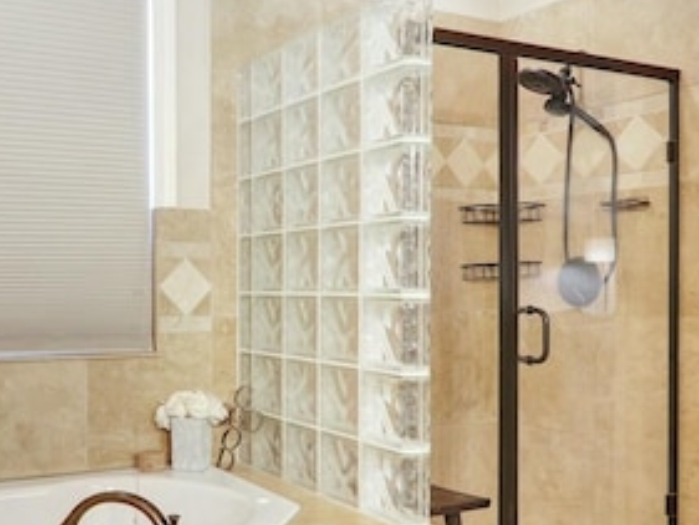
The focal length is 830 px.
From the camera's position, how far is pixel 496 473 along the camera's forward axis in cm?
278

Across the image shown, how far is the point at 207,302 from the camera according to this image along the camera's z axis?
9.42ft

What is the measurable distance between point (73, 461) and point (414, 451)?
1.09m

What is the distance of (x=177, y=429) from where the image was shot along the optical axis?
2.66 m

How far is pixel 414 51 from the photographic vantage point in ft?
7.53

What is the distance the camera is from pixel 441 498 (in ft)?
8.71

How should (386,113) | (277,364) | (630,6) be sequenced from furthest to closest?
(630,6)
(277,364)
(386,113)

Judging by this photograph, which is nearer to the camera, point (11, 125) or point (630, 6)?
point (11, 125)

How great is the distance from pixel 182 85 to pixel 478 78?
976 millimetres

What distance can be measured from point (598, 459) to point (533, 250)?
0.77 metres

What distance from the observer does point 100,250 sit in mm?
2688

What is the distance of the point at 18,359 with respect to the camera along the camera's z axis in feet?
8.15

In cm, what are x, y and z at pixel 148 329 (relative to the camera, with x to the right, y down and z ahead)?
(-69, 23, 276)

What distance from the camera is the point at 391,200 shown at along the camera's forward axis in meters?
2.31

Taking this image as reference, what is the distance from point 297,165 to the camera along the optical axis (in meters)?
2.68

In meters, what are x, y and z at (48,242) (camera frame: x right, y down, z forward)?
(-0.98, -0.07, 2.59)

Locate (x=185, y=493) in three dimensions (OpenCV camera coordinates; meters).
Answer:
(-0.50, 0.71, 2.46)

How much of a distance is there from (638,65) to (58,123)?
6.44 ft

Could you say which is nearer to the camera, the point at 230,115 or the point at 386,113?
the point at 386,113

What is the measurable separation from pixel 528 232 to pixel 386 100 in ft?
2.61

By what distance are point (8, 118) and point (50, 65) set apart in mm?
230

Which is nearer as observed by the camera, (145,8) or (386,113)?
(386,113)

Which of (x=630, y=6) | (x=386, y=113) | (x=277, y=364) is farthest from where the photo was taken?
(x=630, y=6)
